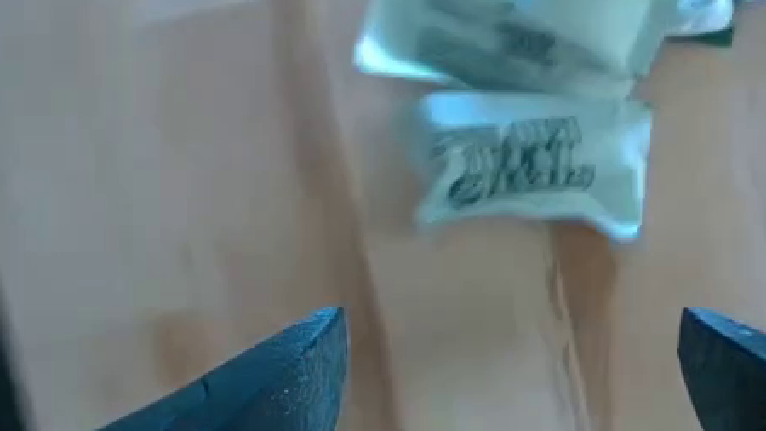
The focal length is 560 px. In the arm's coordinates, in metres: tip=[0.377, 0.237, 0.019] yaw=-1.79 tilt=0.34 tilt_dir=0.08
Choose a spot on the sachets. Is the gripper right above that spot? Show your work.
Sachets: at (537, 166)
Going straight down, the gripper lands at: (521, 309)
Error right in the picture ≈ 0.004 m
Error up in the picture ≈ 0.033 m
Picture right, in the arm's axes = (cos(yaw), sin(yaw)) = (cos(-1.79), sin(-1.79)) = (-0.217, -0.976)
Picture up, in the arm's axes = (-sin(yaw), cos(yaw)) = (0.976, -0.217)
Move = error right × picture right + error up × picture up = 0.004 × (-0.217, -0.976) + 0.033 × (0.976, -0.217) = (0.031, -0.011) m
Goal = tip + move = (0.377, 0.237) + (0.031, -0.011) = (0.408, 0.226) m
Length of the move = √(0.031² + (-0.011)²) = 0.033 m
Lined up (within 0.02 m)? 0.033 ≥ 0.02, so no
